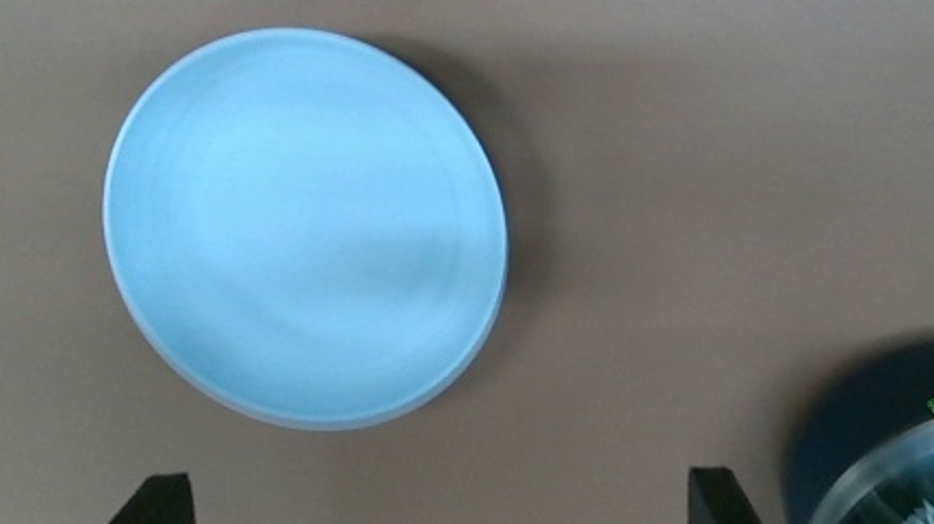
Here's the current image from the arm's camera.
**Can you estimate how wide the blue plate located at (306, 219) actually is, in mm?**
200 millimeters or so.

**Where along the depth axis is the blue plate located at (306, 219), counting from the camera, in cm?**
42.3 centimeters, roughly.

